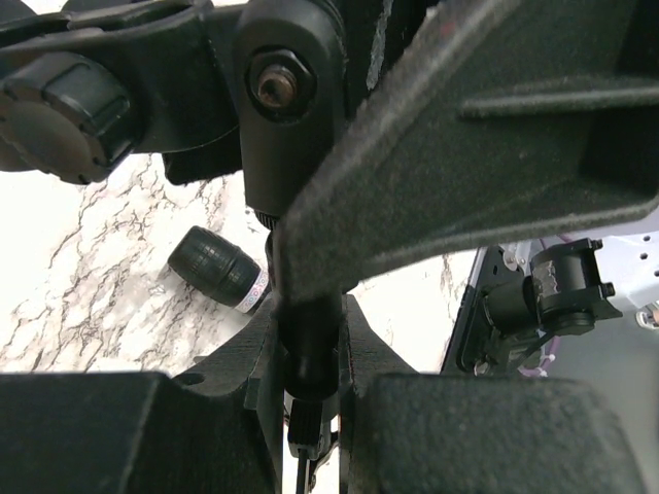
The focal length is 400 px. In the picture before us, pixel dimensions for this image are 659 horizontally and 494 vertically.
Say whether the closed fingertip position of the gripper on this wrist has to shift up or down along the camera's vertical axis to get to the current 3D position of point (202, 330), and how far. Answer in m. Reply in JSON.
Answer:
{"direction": "down", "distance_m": 0.043}

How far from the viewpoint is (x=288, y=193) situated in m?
0.083

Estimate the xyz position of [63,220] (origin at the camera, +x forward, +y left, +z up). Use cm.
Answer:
(28.7, 19.4, 2.2)

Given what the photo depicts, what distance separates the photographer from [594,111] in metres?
0.078

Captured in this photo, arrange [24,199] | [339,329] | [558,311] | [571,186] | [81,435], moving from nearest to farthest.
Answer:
[81,435] → [571,186] → [339,329] → [24,199] → [558,311]

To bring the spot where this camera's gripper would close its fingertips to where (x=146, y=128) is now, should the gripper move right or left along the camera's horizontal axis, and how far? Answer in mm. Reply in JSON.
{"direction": "left", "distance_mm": 31}

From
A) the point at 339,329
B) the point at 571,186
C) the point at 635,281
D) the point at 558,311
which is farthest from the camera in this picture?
the point at 558,311

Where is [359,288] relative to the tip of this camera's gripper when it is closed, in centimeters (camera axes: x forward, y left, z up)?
(26.4, -3.4, -1.9)

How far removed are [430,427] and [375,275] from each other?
0.033m

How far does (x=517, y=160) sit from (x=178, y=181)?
0.237 ft

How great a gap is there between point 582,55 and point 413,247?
0.045 metres

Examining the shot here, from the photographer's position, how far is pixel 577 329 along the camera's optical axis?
15.98 inches

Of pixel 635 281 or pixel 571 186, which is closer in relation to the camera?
pixel 571 186

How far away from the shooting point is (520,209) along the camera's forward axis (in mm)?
75

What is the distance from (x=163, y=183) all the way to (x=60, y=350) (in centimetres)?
14.8

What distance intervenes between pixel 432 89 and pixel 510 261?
1.837 feet

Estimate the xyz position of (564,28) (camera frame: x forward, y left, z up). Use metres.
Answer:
(0.064, -0.037, 0.036)

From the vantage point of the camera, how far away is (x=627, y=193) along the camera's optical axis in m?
0.081

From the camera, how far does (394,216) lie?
0.061 metres

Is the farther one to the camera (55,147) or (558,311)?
(558,311)

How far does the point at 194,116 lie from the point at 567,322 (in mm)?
427

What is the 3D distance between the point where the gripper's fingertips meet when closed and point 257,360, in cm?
6.5

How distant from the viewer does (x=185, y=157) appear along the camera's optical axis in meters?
0.091

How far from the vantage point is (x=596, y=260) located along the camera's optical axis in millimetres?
390

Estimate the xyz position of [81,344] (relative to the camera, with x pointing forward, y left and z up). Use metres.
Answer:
(0.268, 0.168, -0.062)

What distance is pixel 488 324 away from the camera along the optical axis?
485 mm

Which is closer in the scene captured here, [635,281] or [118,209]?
[118,209]
